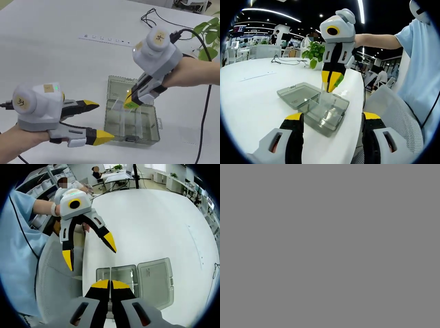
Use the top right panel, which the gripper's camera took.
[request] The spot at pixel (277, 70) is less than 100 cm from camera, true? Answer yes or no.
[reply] yes
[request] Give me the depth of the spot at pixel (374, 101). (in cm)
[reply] approximately 31.0 cm
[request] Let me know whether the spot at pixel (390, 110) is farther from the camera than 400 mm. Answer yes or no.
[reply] no
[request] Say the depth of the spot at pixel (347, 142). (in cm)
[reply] approximately 14.5 cm
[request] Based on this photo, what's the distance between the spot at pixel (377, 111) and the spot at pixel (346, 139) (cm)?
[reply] approximately 18.7 cm
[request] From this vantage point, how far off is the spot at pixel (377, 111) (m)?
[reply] approximately 0.250 m
